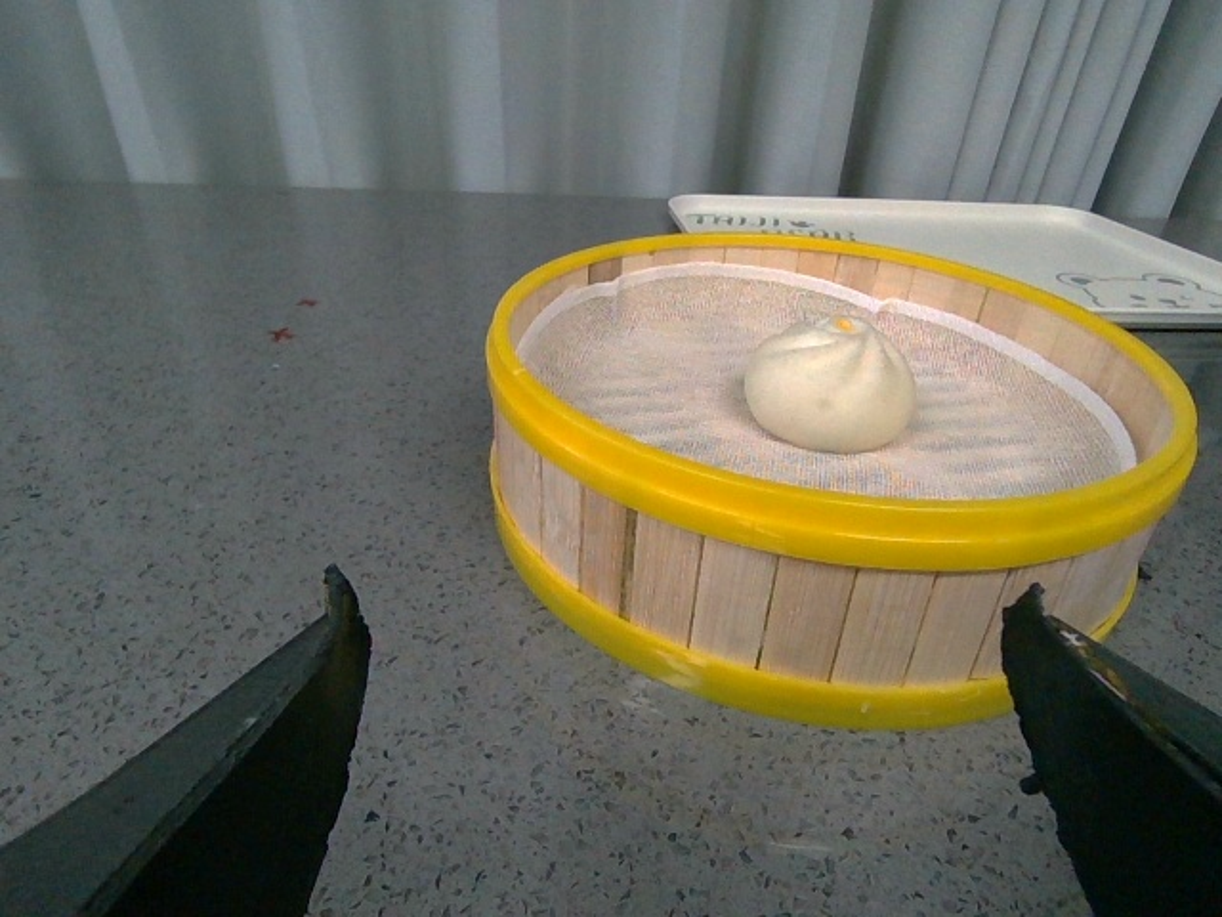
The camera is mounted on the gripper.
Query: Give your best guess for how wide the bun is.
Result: To grasp the bun, the gripper must open about 0.058 m.
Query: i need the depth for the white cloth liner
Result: In camera coordinates, the white cloth liner has a depth of 0.305 m.
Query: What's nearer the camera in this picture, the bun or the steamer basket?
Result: Checking the bun against the steamer basket, the one with less depth is the steamer basket.
